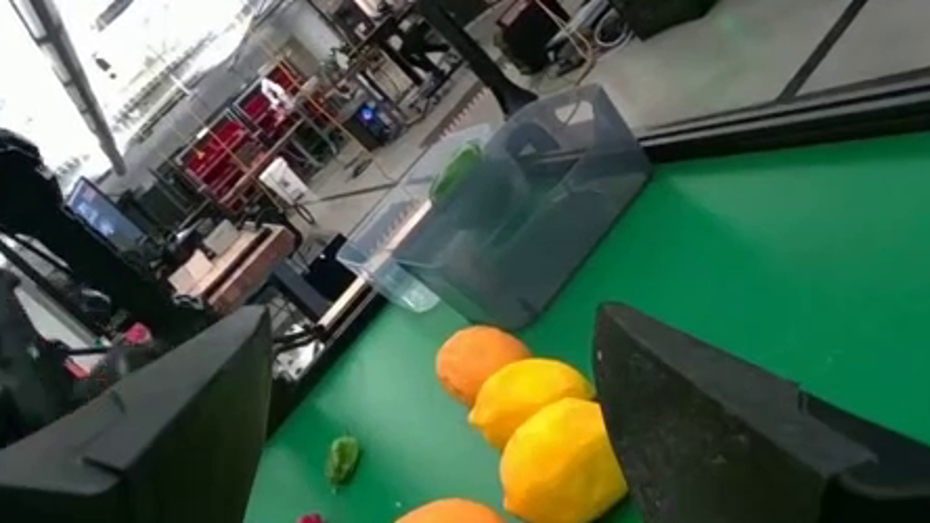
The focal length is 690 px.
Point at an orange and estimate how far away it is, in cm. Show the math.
Pixel: (484, 348)
Edges: (444, 385), (504, 333)
Size in the image = √((504 - 444)² + (385 - 333)²) = 79 px
Actual size ≈ 5.3 cm
Distance from the camera = focal length × actual size / size in the image = 690 × 5.3 / 79 = 46.3 cm
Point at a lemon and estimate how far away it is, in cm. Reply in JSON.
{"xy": [564, 484], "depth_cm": 30.9}
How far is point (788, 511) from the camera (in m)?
0.064
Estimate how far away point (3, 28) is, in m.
3.988
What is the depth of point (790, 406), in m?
0.069
